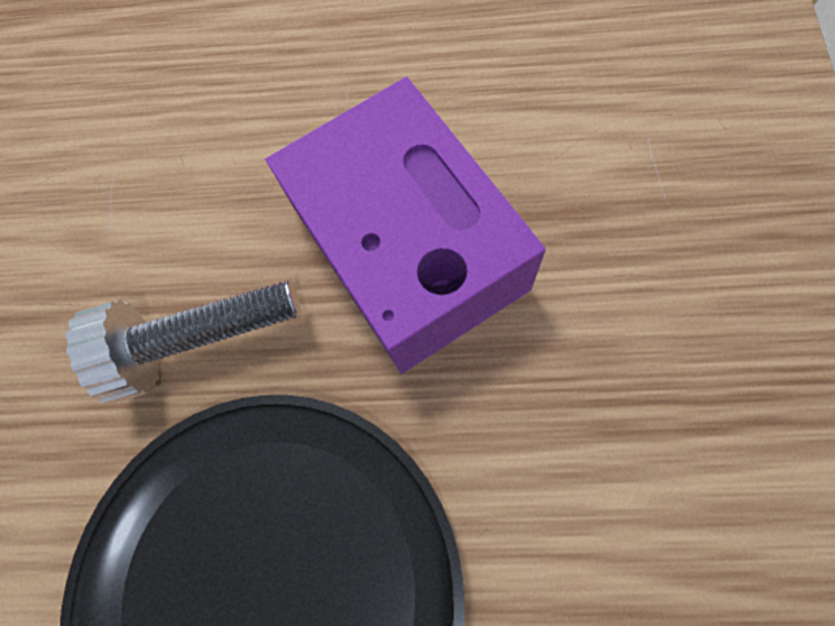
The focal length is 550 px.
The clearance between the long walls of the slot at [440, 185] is 0.7 inches.
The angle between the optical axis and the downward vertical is 18°.
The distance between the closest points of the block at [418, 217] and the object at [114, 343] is 0.8 inches.
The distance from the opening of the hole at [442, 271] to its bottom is 1.6 inches.
